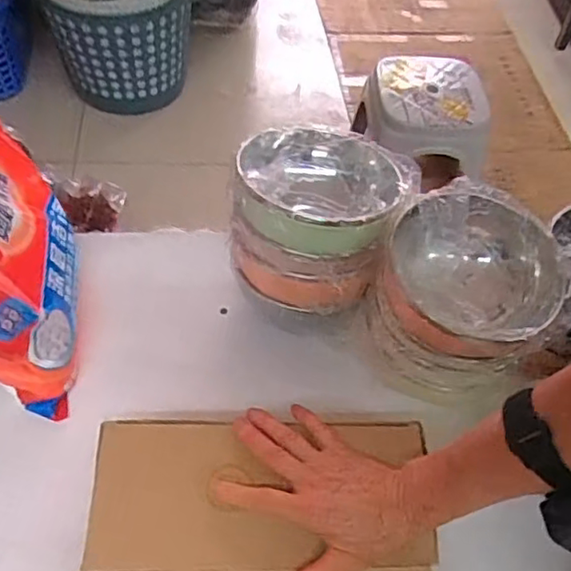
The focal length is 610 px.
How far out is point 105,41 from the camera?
1.496 meters

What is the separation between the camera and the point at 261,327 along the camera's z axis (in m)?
0.716

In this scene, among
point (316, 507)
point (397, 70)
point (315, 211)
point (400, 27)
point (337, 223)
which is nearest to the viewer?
point (316, 507)

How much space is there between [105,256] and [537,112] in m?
1.509

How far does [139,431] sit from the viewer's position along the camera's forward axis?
0.503m

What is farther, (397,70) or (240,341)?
(397,70)

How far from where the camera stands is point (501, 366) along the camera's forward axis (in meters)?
0.547

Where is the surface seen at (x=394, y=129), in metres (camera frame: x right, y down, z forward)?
(0.233, -0.325, 1.304)

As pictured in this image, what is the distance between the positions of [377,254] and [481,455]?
23.6 centimetres

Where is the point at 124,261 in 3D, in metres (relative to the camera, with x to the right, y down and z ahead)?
(-0.194, -0.026, 0.748)

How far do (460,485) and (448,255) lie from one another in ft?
0.853

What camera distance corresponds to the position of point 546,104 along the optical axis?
1.844m

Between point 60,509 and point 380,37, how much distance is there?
5.913 ft

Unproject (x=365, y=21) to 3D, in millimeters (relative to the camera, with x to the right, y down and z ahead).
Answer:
(271, -864, 2078)

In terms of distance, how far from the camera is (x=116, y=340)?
0.675 m

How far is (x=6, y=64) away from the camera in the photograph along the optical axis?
1626 mm

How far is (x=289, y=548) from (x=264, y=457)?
0.235ft

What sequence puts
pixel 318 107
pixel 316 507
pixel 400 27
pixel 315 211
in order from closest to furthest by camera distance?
pixel 316 507 → pixel 315 211 → pixel 318 107 → pixel 400 27

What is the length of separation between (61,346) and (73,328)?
0.126 ft

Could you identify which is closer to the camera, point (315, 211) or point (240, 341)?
point (315, 211)

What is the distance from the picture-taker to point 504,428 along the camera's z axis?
386mm

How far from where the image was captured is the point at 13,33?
62.30 inches

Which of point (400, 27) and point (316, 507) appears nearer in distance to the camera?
point (316, 507)
